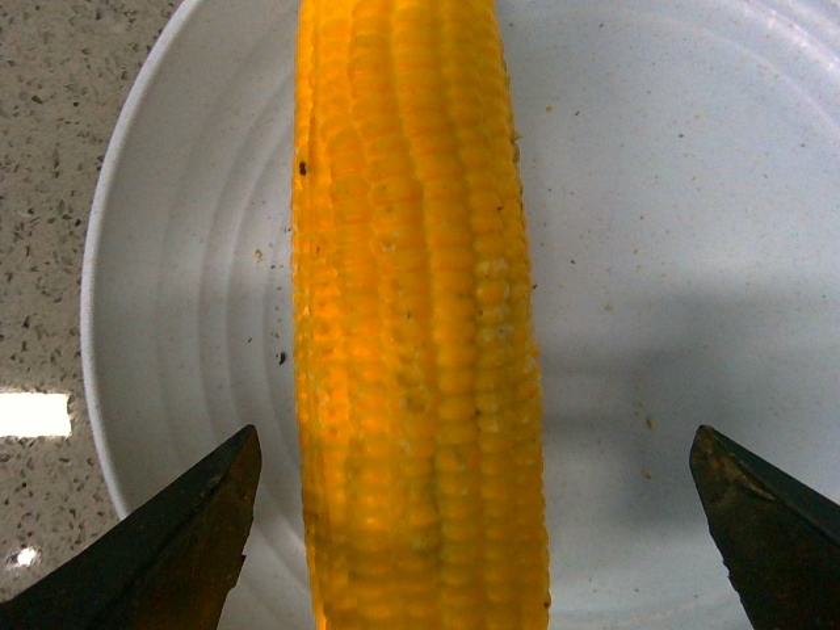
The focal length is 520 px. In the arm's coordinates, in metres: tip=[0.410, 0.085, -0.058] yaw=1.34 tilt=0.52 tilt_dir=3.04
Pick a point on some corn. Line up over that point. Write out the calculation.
Corn: pixel (418, 373)
Spot straight below the gripper: (461, 438)
Error right in the image ≈ -0.008 m
Error up in the image ≈ 0.015 m
Image right, in the arm's axes = (cos(yaw), sin(yaw)) = (cos(1.34), sin(1.34)) = (0.229, 0.973)
Image up, in the arm's axes = (-sin(yaw), cos(yaw)) = (-0.973, 0.229)
Move = error right · image right + error up · image up = -0.008 · (0.229, 0.973) + 0.015 · (-0.973, 0.229) = (-0.016, -0.004) m
New position = tip + move = (0.410, 0.085) + (-0.016, -0.004) = (0.394, 0.081) m
Length of the move = √((-0.016)² + (-0.004)²) = 0.016 m
Lined up before moving (within 0.02 m)? 0.016 < 0.02, so yes
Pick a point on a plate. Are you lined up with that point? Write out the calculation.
Plate: pixel (677, 124)
Spot straight below the gripper: (461, 438)
Error right in the image ≈ 0.052 m
Error up in the image ≈ 0.072 m
Image right, in the arm's axes = (cos(yaw), sin(yaw)) = (cos(1.34), sin(1.34)) = (0.229, 0.973)
Image up, in the arm's axes = (-sin(yaw), cos(yaw)) = (-0.973, 0.229)
Move = error right · image right + error up · image up = 0.052 · (0.229, 0.973) + 0.072 · (-0.973, 0.229) = (-0.058, 0.067) m
New position = tip + move = (0.410, 0.085) + (-0.058, 0.067) = (0.352, 0.152) m
Length of the move = √((-0.058)² + 0.067²) = 0.089 m
Lined up (within 0.02 m)? 0.089 ≥ 0.02, so no
